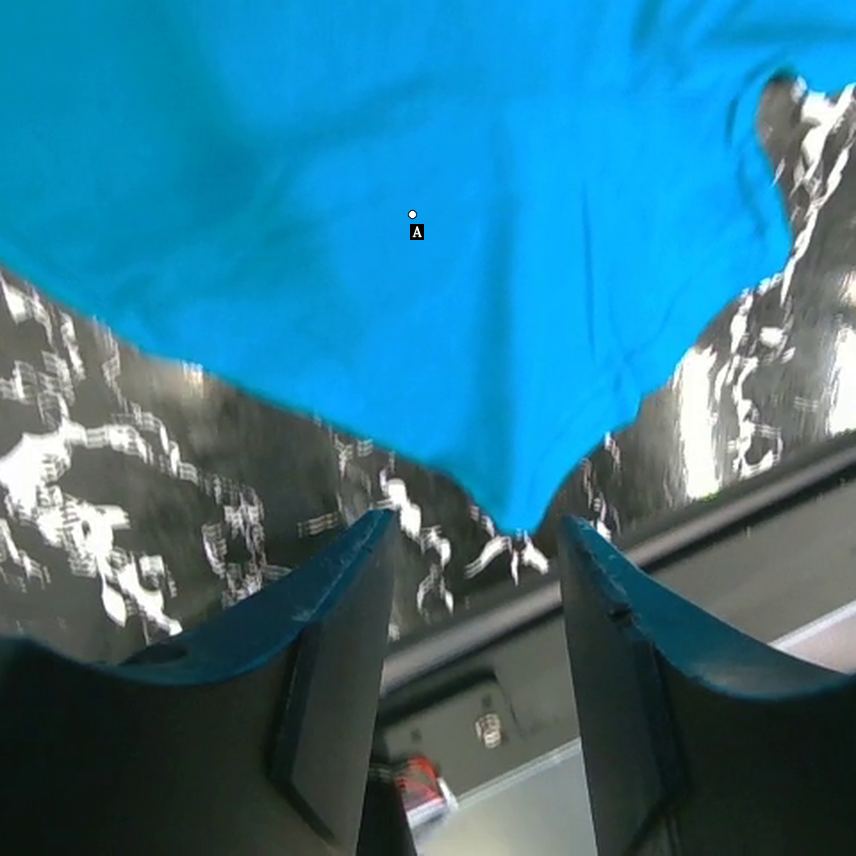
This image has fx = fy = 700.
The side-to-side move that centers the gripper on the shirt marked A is 0.021 m to the left.
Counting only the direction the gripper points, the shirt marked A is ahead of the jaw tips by 0.110 m.
